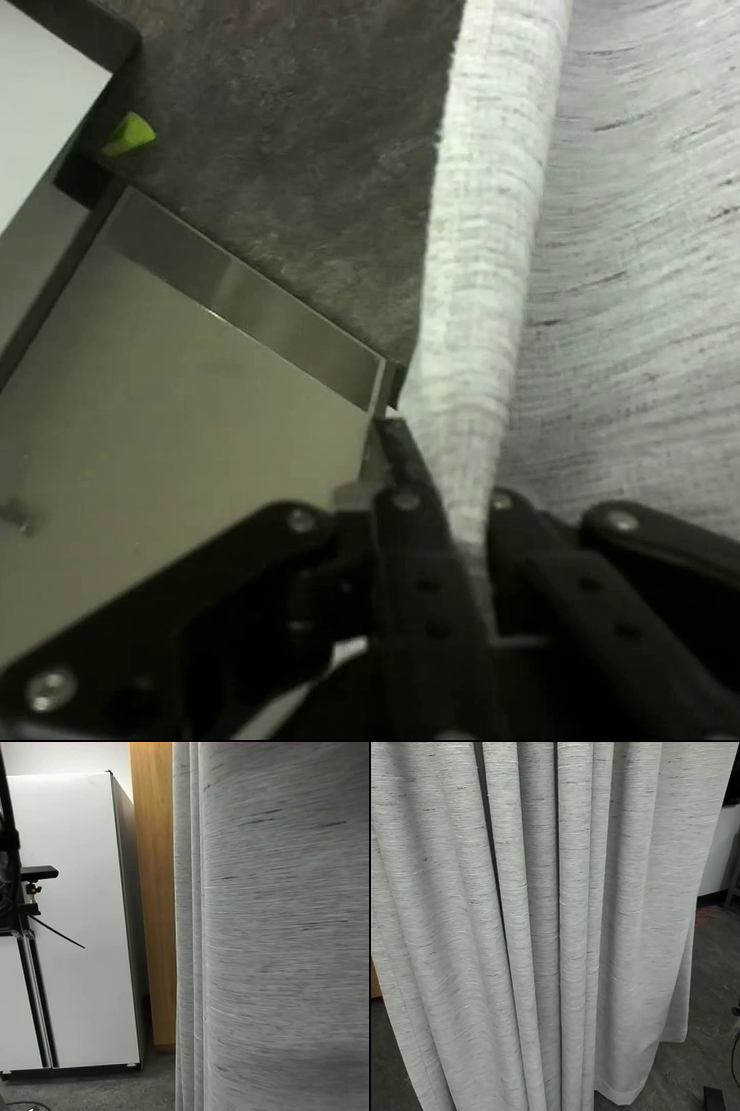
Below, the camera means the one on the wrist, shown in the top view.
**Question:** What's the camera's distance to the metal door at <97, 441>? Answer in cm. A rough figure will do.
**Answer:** Approximately 160 cm.

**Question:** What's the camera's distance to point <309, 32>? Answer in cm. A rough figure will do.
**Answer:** Approximately 136 cm.

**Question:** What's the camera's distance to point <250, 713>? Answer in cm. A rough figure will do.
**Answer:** Approximately 11 cm.

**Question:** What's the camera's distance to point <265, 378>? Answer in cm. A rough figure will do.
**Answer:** Approximately 192 cm.

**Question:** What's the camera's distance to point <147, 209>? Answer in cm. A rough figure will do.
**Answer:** Approximately 186 cm.

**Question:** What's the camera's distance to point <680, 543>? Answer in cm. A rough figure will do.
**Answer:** Approximately 12 cm.

